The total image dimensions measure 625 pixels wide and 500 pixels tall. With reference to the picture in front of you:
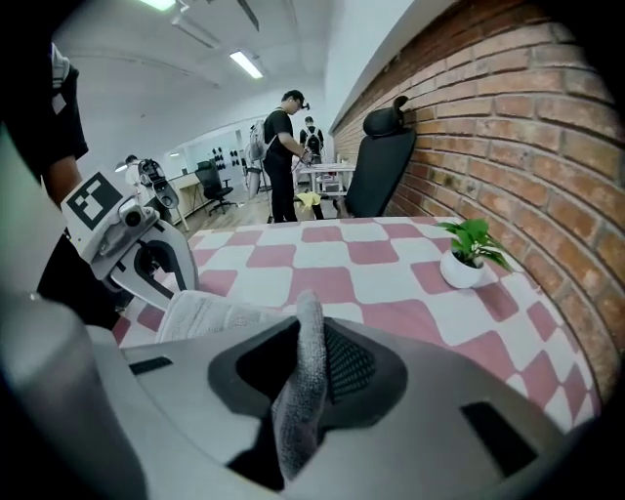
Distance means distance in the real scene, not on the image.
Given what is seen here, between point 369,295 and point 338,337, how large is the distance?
0.353 ft

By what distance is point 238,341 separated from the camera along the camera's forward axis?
6.6cm

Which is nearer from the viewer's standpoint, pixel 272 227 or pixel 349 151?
pixel 272 227

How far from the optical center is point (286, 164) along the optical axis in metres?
1.227

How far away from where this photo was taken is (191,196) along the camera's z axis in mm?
2868

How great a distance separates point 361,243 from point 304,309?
19.4 centimetres

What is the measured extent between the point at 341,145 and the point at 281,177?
5.629 ft

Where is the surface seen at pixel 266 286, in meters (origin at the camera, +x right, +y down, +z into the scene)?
(-0.067, 0.056, 0.201)

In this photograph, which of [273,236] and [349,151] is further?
[349,151]

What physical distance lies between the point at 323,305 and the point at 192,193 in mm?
4235

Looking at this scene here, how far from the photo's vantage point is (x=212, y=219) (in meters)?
2.628

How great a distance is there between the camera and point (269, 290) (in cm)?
19.5

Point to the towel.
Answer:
(210, 313)

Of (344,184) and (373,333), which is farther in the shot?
(344,184)

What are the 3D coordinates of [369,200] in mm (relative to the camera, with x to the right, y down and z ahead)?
(268, -224, 662)

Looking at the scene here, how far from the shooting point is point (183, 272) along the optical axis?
0.418ft

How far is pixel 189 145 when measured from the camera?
10.462ft

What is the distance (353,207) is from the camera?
81.9 cm
